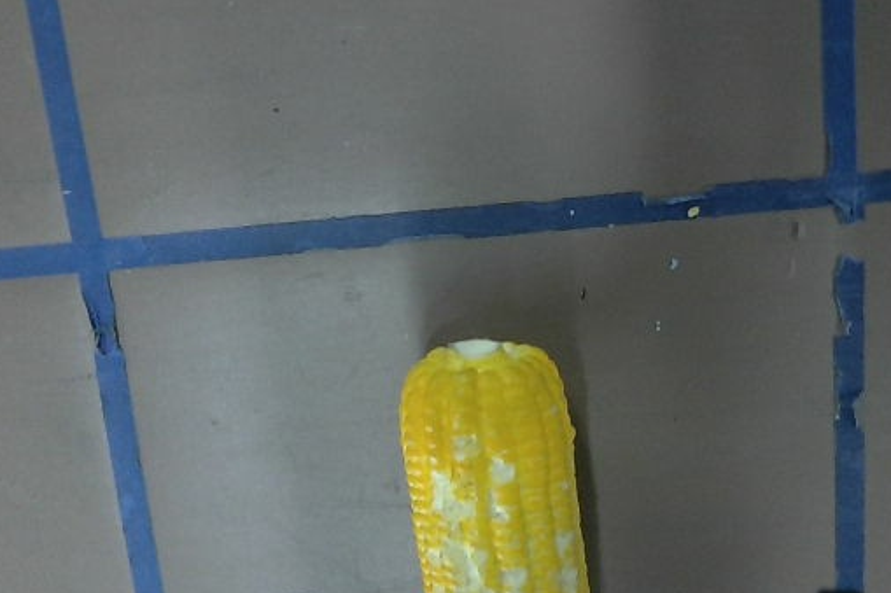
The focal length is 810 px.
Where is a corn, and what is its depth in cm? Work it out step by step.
Pixel: (485, 417)
Edges: (418, 550), (581, 535)
Size in pixels = sqrt((581 - 418)^2 + (550 - 535)^2) = 164 px
Actual size: about 4.7 cm
Distance from the camera = focal length * actual size / size in pixels = 810 * 4.7 / 164 = 23.2 cm
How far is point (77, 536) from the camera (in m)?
0.277
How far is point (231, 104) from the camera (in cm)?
24.9
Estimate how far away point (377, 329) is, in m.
0.263
